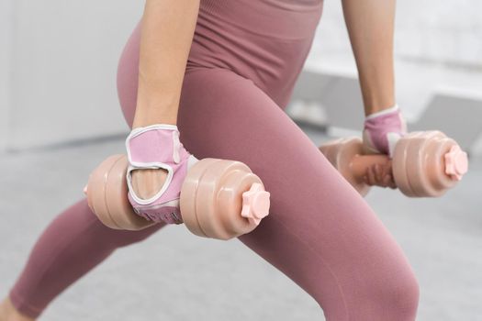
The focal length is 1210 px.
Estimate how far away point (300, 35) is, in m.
1.945
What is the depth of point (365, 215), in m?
1.730
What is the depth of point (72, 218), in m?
2.129
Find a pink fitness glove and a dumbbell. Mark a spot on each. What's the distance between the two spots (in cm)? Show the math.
Pink fitness glove: pixel (158, 157), depth ≈ 170.1 cm
Dumbbell: pixel (199, 198), depth ≈ 165.2 cm
Offset across the image ≈ 8.3 cm
Depth offset = 170.1 - 165.2 = 4.9 cm
Straight-line distance = √(offset across the image² + depth offset²) = √(8.3² + 4.9²) = 9.6 cm
